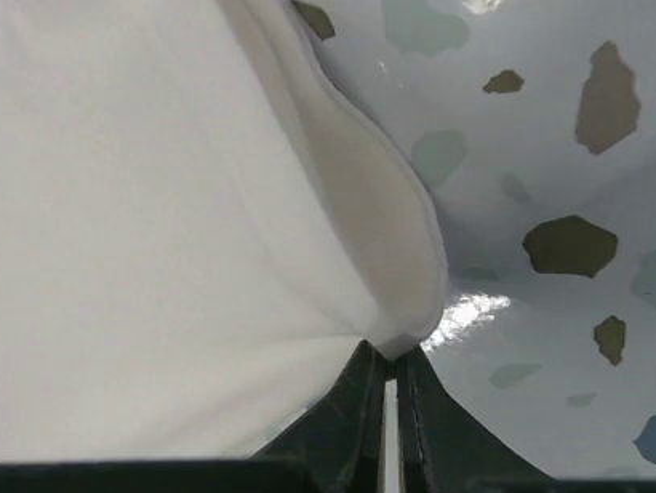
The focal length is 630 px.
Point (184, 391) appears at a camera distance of 21.1 centimetres.
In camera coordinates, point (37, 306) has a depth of 23.1 centimetres.
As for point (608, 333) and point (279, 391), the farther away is point (279, 391).
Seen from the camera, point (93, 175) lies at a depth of 19.7 centimetres.
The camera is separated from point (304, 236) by 16.7 centimetres.
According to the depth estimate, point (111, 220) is 20.0 centimetres from the camera.
